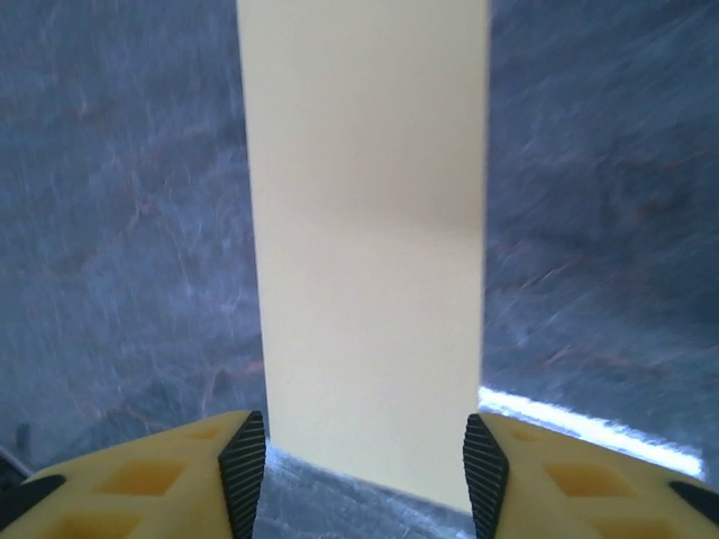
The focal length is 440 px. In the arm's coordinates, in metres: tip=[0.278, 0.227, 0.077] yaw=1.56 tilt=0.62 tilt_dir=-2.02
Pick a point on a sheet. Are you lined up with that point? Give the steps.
Sheet: pixel (365, 225)
Going straight down, the gripper lands at: (469, 340)
Gap right in the image: about -0.039 m
Gap up in the image: about 0.037 m
Image right, in the arm's axes = (cos(yaw), sin(yaw)) = (cos(1.56), sin(1.56)) = (0.011, 1.000)
Image up, in the arm's axes = (-sin(yaw), cos(yaw)) = (-1.000, 0.011)
Move = gap right * image right + gap up * image up = -0.039 * (0.011, 1.000) + 0.037 * (-1.000, 0.011) = (-0.037, -0.039) m
New position = tip + move = (0.278, 0.227) + (-0.037, -0.039) = (0.241, 0.188) m
Length of the move = sqrt((-0.037)^2 + (-0.039)^2) = 0.054 m
Lined up (within 0.02 m)? 0.054 >= 0.02, so no
